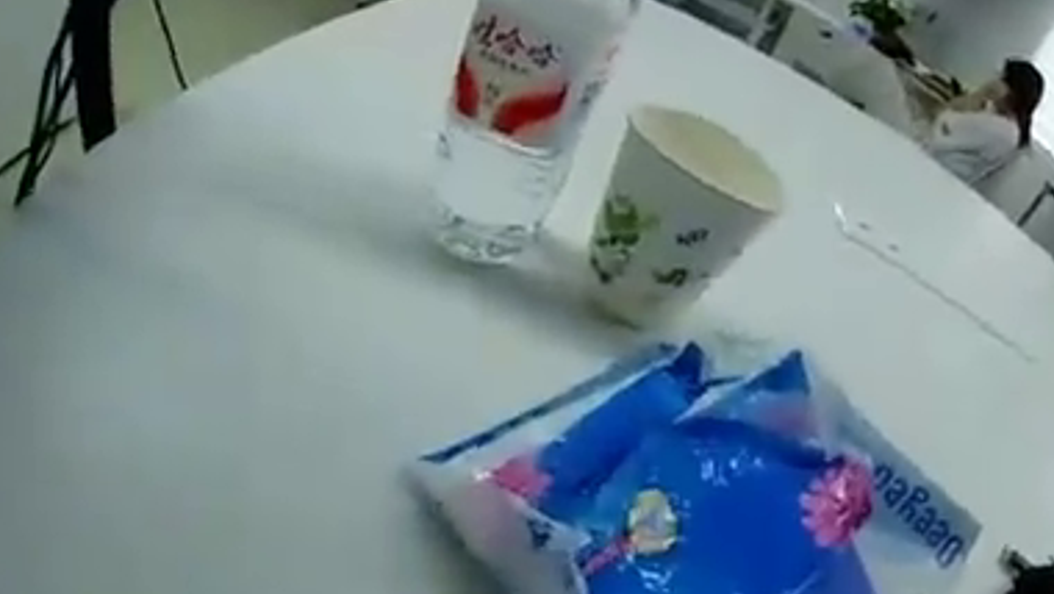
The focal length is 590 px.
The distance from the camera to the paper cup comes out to 21 centimeters.
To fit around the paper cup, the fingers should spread 6 centimeters.
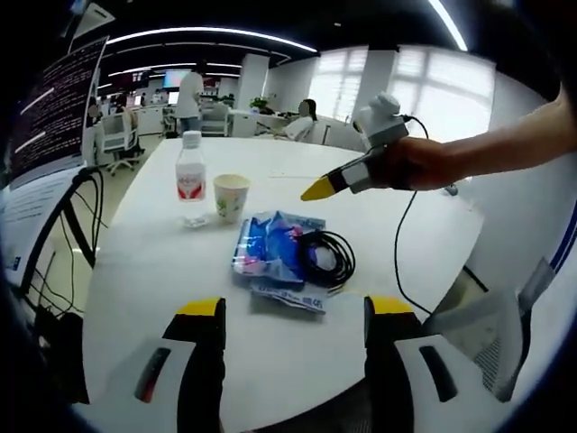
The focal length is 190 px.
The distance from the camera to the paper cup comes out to 34 centimeters.
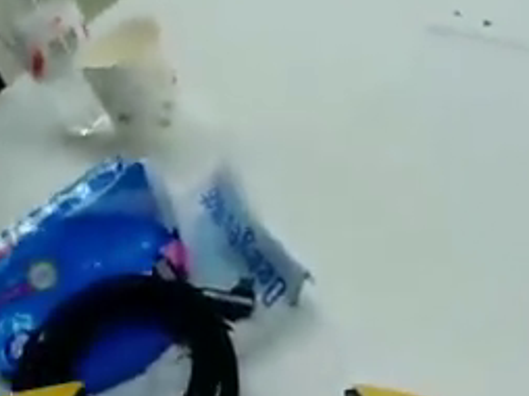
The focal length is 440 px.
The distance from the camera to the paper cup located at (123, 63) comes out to 27 centimeters.
